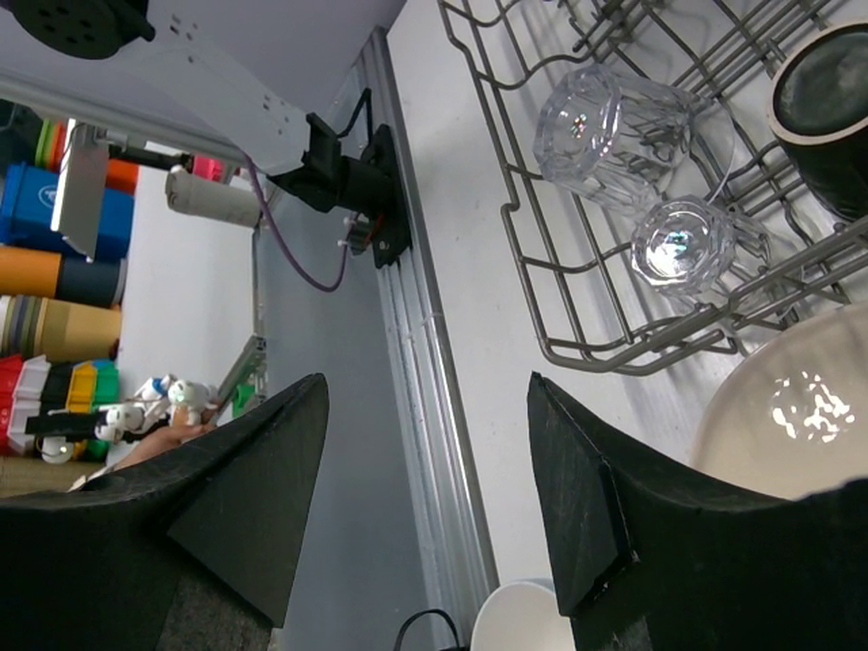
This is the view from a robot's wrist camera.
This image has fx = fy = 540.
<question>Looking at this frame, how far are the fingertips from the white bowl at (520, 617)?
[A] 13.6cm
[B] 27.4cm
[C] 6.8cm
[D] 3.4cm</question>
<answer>[B] 27.4cm</answer>
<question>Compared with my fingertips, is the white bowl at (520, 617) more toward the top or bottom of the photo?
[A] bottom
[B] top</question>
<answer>[A] bottom</answer>
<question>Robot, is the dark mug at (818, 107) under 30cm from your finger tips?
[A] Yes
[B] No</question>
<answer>[A] Yes</answer>
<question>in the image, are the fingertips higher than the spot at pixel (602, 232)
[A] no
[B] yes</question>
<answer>[A] no</answer>
